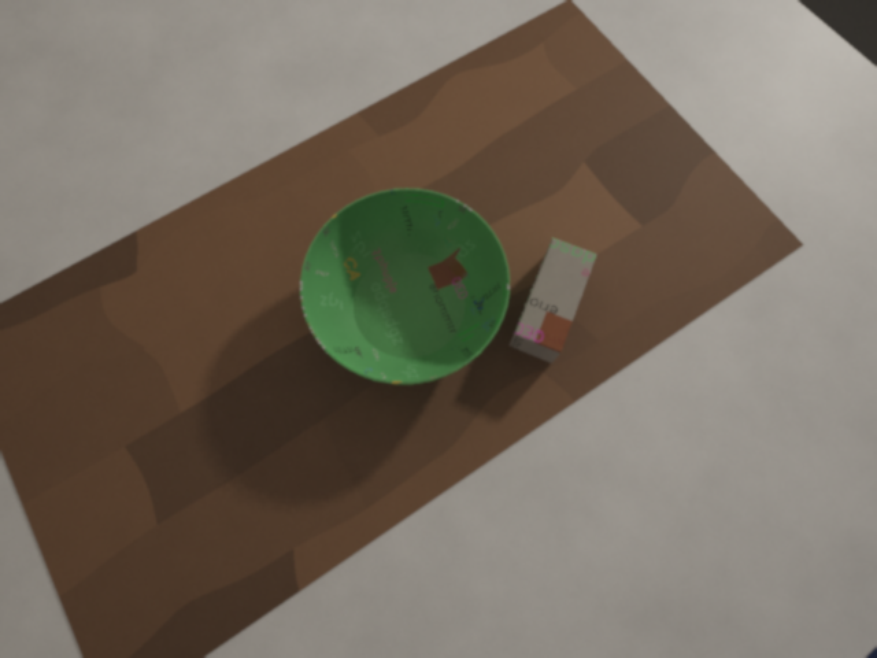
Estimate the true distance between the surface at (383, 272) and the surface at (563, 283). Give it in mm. 122
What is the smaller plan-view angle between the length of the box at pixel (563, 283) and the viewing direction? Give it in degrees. 24
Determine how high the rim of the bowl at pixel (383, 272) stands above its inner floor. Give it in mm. 42
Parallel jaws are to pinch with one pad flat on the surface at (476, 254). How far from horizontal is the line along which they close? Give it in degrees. 34
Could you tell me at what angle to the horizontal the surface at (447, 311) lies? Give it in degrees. 0
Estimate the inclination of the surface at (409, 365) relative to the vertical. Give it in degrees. 44
